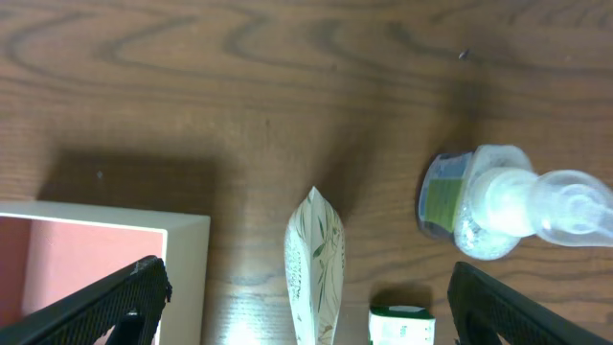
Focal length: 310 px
For the green-and-white soap packet at pixel (x=400, y=324), give the up-or-down offset from the gripper's boresight in the wrist image. In cm, please. Round it. Positive means up.
Answer: -17
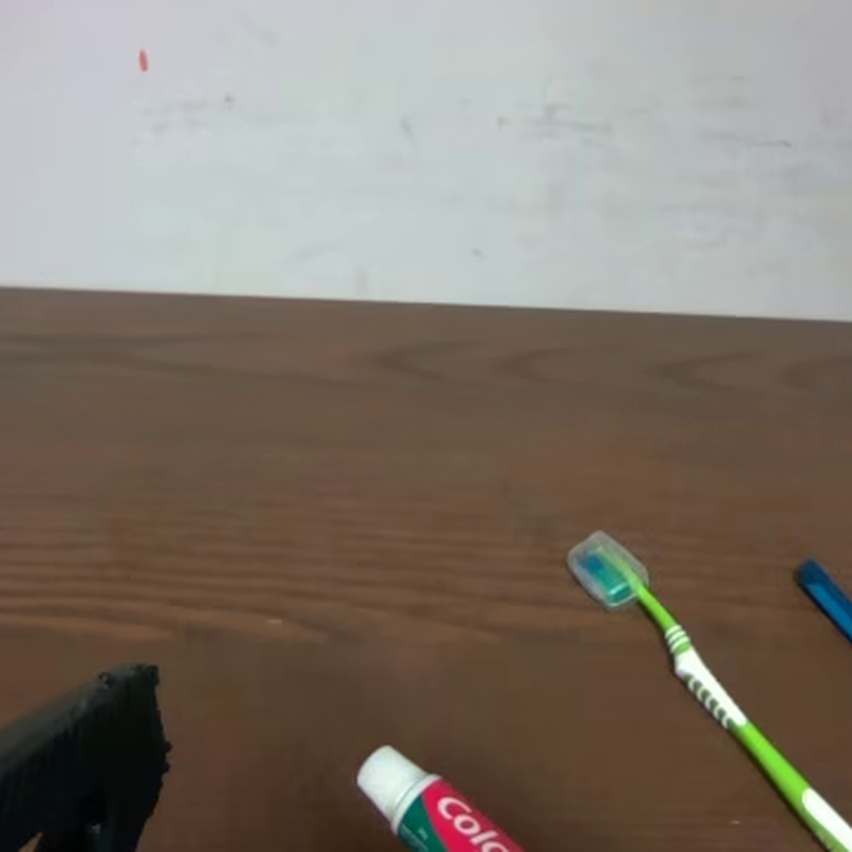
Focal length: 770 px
For the red-and-teal toothpaste tube at pixel (x=427, y=805), give the up-or-down offset from the gripper's boresight in the wrist image. In cm, please. Round it. Count up as positive.
Answer: -14
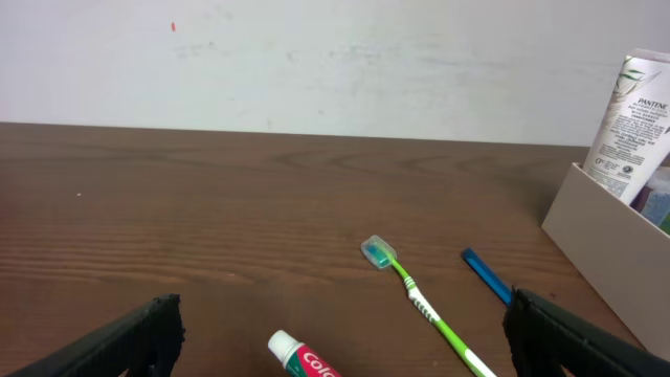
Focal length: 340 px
For the red-and-teal toothpaste tube at pixel (x=304, y=356), give the up-or-down offset from the gripper's boresight in the wrist image. In cm, please. Round it. Count up as positive.
Answer: -13
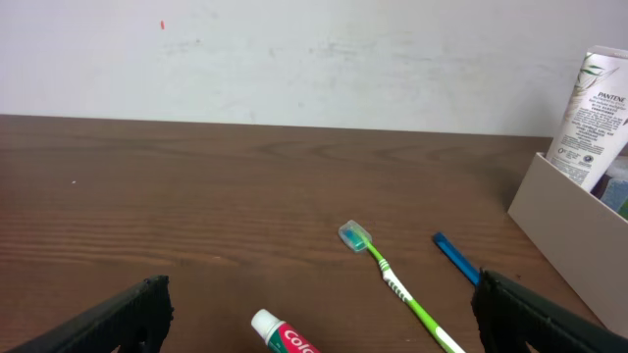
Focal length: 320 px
For the red-and-teal toothpaste tube at pixel (x=285, y=338), give the up-or-down offset from the gripper's boresight in the wrist image. In cm, please. Round it. Positive means up.
Answer: -14
